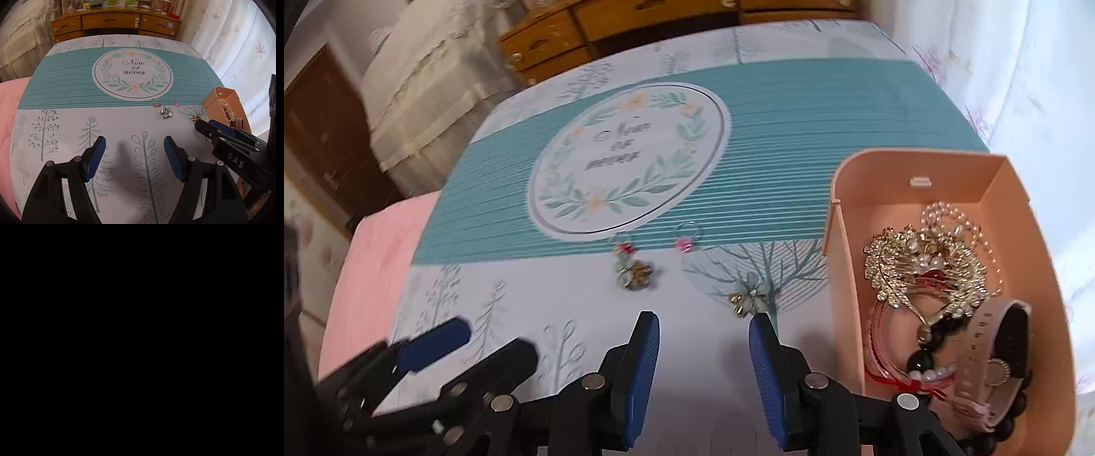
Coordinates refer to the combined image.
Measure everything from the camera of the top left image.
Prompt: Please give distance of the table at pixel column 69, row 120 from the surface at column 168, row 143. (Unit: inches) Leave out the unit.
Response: 6.3

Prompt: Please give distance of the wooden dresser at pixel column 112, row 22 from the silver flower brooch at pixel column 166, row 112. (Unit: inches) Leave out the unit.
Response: 33.8

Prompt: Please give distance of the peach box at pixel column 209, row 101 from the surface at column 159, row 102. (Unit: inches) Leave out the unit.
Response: 4.7

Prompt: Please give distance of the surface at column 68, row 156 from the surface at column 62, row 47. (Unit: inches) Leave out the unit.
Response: 15.6

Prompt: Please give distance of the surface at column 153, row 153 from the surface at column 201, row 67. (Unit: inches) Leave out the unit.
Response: 13.4

